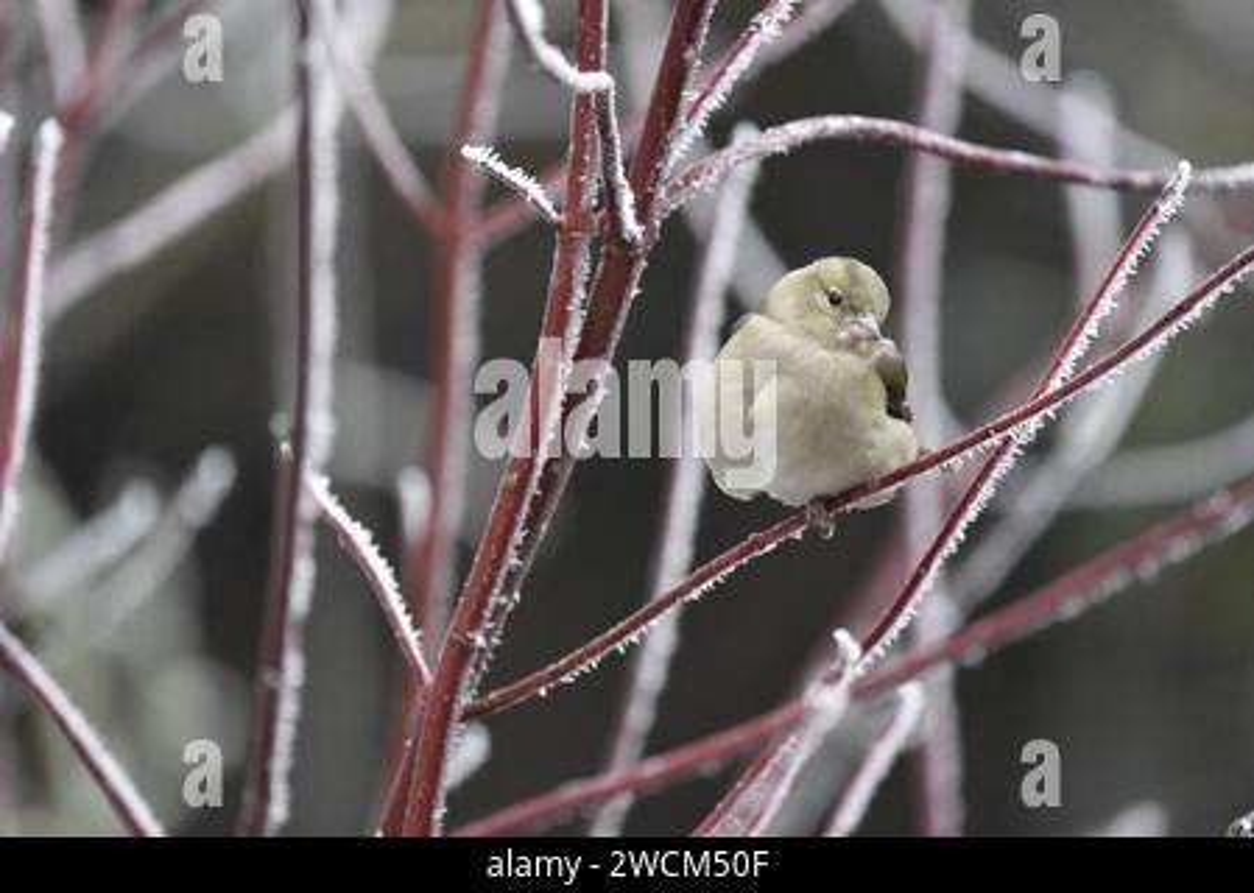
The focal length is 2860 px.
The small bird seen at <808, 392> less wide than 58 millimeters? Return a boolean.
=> False
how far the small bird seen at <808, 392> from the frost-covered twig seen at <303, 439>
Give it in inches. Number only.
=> 11.0
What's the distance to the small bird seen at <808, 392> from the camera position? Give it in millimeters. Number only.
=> 1161
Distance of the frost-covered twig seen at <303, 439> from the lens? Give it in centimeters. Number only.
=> 94.9
